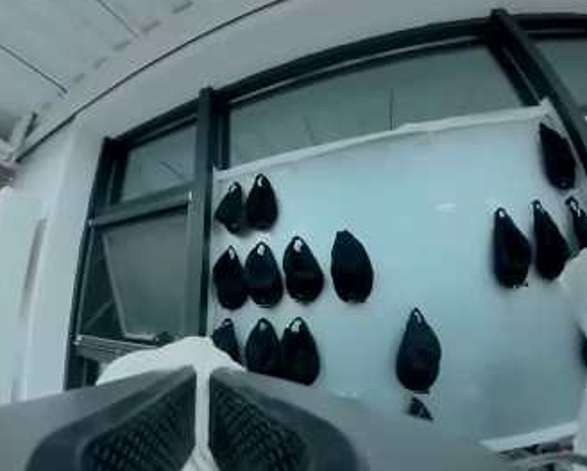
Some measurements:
Q: From the camera, how far is point (237, 194) (centimetres)? Number only.
A: 125
Q: Determine whether point (22, 303) is located at a distance greater than 200 centimeters from the camera. Yes or no?
A: No.
Q: Now find how far point (22, 303) is from point (237, 194). Answer in centimetres. Number only.
A: 139
Q: point (131, 346) further than 300 centimeters from cam
Yes or no?
A: No.
Q: Guess how far point (215, 265) is from the lens. Answer in centimetres. Number only.
A: 115
